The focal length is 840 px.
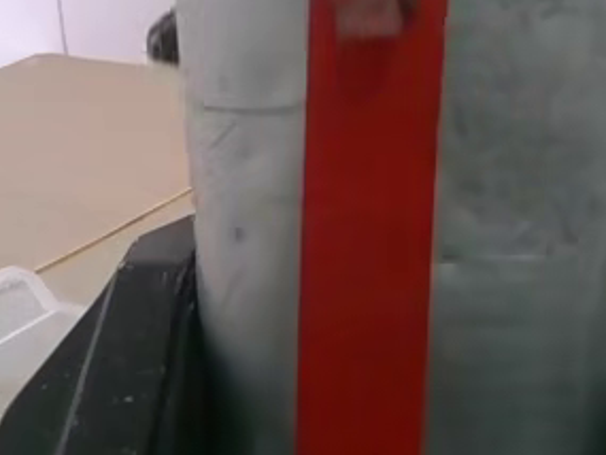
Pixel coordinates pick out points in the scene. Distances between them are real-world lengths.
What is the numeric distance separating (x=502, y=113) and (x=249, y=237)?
0.021 metres

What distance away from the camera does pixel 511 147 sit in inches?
2.34

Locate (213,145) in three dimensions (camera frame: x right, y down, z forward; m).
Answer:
(-0.007, -0.007, 0.067)

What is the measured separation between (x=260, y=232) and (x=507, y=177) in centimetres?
1.9

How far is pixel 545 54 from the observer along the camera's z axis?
0.059 m

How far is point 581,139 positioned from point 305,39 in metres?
0.021

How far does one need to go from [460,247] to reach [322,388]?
1.4 centimetres

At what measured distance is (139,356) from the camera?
0.067 meters

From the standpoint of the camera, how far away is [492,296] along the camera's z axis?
0.201 ft

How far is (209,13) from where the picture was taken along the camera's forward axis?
0.214ft

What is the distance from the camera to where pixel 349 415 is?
6.1 centimetres

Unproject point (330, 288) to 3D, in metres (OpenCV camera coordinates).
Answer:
(0.002, 0.004, 0.060)

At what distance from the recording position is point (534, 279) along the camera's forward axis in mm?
61

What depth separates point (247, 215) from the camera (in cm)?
6.6

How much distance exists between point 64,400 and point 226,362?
0.043 ft

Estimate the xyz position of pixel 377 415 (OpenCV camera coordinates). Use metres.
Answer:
(0.005, 0.013, 0.061)

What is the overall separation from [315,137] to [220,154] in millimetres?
11

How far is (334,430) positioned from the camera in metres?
0.062
